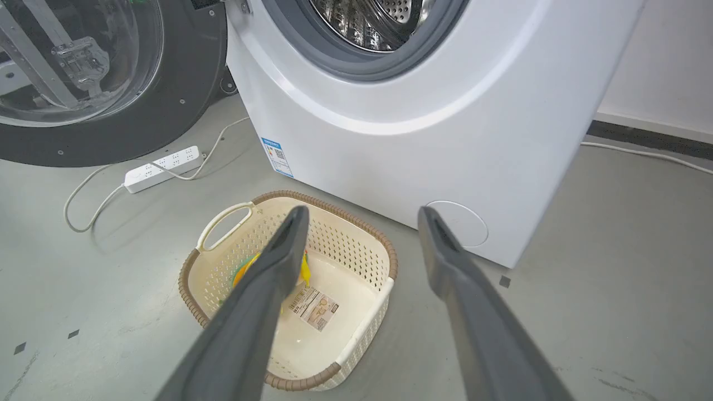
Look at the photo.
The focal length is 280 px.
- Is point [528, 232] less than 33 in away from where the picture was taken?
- yes
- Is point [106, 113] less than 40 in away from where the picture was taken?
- yes
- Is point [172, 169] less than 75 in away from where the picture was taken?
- yes
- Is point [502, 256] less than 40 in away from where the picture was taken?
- yes
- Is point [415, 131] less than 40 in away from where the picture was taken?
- yes
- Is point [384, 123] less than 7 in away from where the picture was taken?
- no
